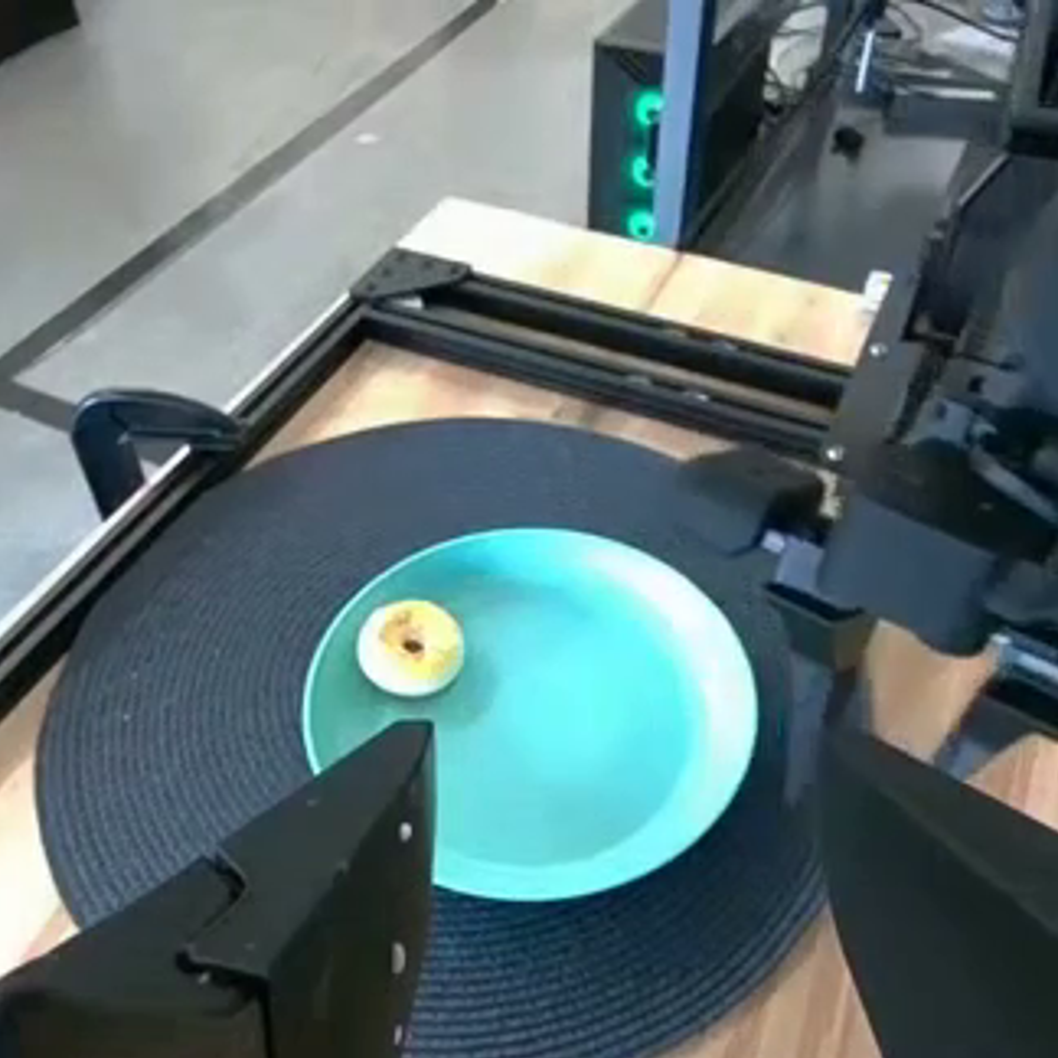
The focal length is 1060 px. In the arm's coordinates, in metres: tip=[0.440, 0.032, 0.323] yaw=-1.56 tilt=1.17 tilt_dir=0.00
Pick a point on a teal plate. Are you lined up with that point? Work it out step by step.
Teal plate: at (609, 736)
Spot straight below the gripper: below the picture
Gap right in the picture ~ 0.024 m
Gap up in the picture ~ 0.247 m
Picture right, in the arm's axes = (cos(yaw), sin(yaw)) = (cos(-1.56), sin(-1.56)) = (0.011, -1.000)
Picture up, in the arm's axes = (-sin(yaw), cos(yaw)) = (1.000, 0.011)
Move = gap right * picture right + gap up * picture up = 0.024 * (0.011, -1.000) + 0.247 * (1.000, 0.011) = (0.247, -0.021) m
Goal = tip + move = (0.440, 0.032) + (0.247, -0.021) = (0.687, 0.011) m
Distance to move = sqrt(0.247**2 + (-0.021)**2) = 0.248 m
Lined up (within 0.02 m)? 0.248 >= 0.02, so no
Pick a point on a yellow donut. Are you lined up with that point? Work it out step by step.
Yellow donut: at (409, 648)
Spot straight below the gripper: below the picture
Gap right in the picture ~ -0.072 m
Gap up in the picture ~ 0.287 m
Picture right, in the arm's axes = (cos(yaw), sin(yaw)) = (cos(-1.56), sin(-1.56)) = (0.011, -1.000)
Picture up, in the arm's axes = (-sin(yaw), cos(yaw)) = (1.000, 0.011)
Move = gap right * picture right + gap up * picture up = -0.072 * (0.011, -1.000) + 0.287 * (1.000, 0.011) = (0.286, 0.075) m
Goal = tip + move = (0.440, 0.032) + (0.286, 0.075) = (0.726, 0.107) m
Distance to move = sqrt(0.286**2 + 0.075**2) = 0.296 m
Lined up (within 0.02 m)? 0.296 >= 0.02, so no
